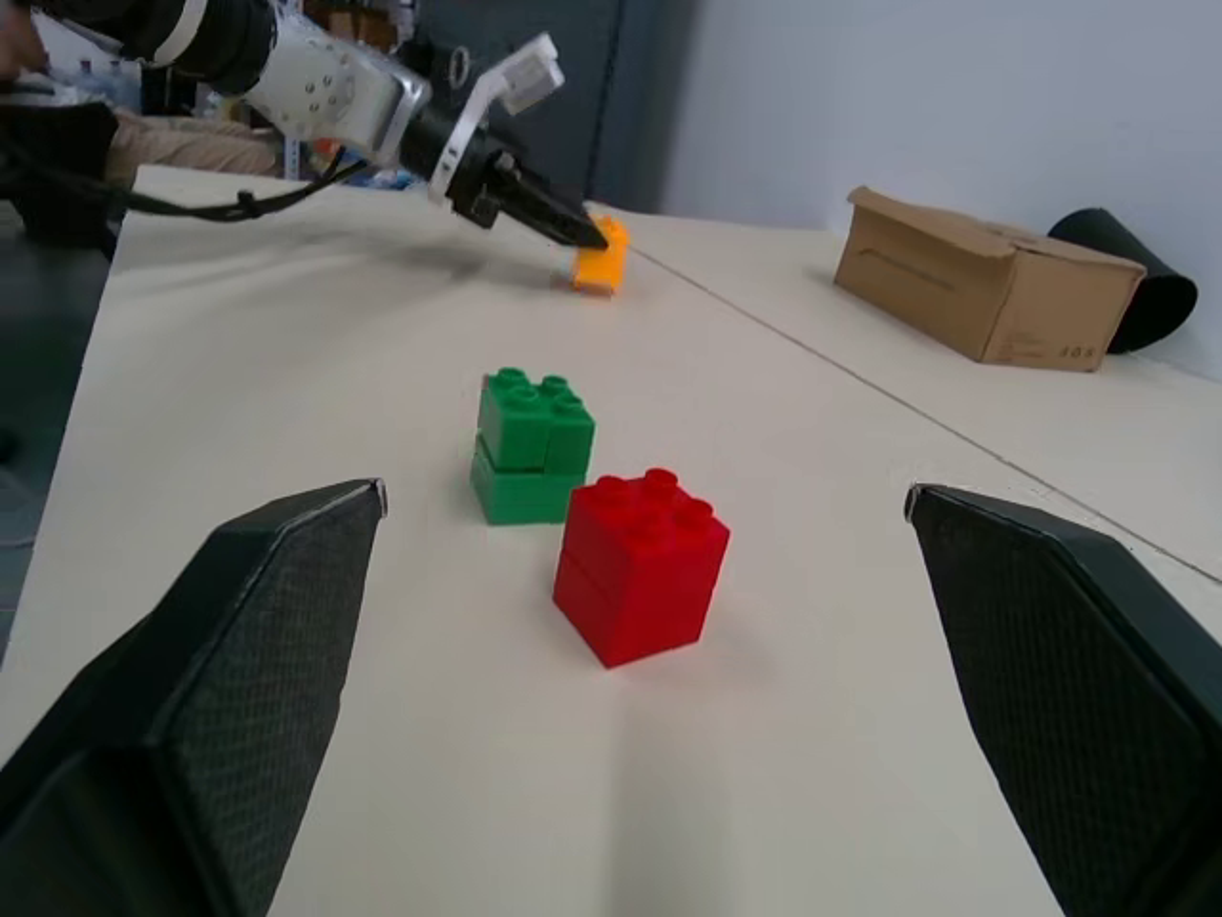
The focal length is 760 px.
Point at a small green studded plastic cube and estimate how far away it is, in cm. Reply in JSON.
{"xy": [537, 428], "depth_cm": 23.3}
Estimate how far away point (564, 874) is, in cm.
14.2
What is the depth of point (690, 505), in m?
0.20
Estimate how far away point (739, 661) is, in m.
0.20
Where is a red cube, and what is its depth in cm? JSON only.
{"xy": [642, 553], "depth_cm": 18.1}
